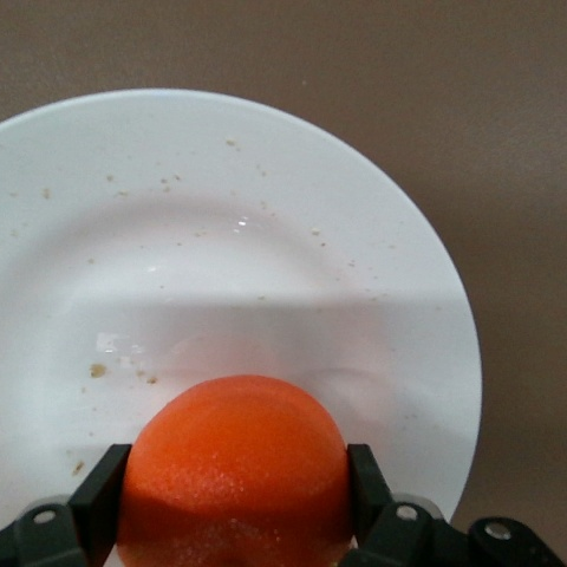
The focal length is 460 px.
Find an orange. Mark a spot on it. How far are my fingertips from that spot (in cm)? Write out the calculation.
Where the fingertips would meet: at (239, 461), depth ≈ 16.4 cm
Orange: at (236, 478), depth ≈ 11.5 cm
Ahead = object depth - fingertip depth = 11.5 - 16.4 = -4.9 cm
Right of the fingertips ≈ 0.2 cm
Down from the fingertips ≈ -1.4 cm
Straight-line distance = √(ahead² + right² + down²) = √((-4.9)² + 0.2² + (-1.4)²) = 5.1 cm
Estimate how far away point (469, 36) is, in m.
0.186
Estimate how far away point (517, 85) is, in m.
0.193
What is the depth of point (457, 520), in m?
0.217
